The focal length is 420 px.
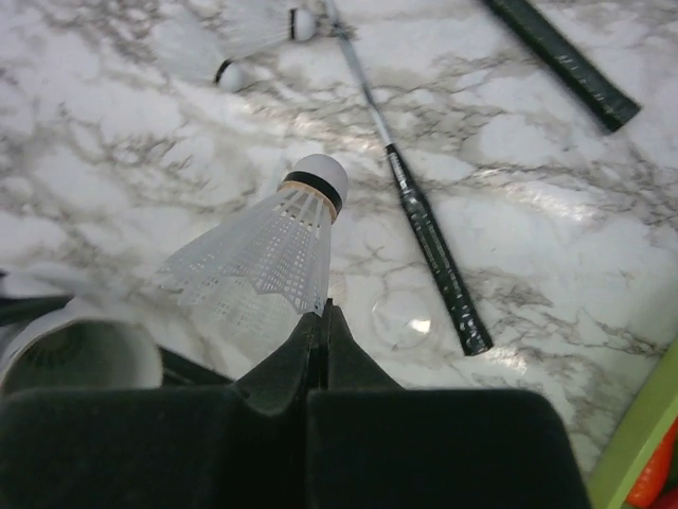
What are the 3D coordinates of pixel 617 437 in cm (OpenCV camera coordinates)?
(25.3, 16.6, 37.8)

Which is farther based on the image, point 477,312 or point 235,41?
point 235,41

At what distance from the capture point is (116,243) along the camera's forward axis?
47.5 cm

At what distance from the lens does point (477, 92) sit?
1.227ft

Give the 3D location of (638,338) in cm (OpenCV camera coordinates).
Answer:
(27.0, 7.5, 37.4)

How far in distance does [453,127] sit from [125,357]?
322mm

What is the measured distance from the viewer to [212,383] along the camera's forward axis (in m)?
0.475

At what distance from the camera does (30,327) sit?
0.209m

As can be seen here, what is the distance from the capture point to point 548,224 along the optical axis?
0.377m

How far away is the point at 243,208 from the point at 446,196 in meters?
0.207

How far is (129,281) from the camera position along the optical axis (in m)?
0.478

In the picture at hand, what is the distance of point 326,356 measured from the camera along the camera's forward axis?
95mm

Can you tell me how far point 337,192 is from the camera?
0.165 metres

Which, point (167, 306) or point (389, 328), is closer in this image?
point (389, 328)

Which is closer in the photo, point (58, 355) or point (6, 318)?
point (6, 318)

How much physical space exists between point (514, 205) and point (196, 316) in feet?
1.154

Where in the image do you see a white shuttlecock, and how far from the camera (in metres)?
[271, 249], 0.164 metres

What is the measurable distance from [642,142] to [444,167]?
6.56 inches
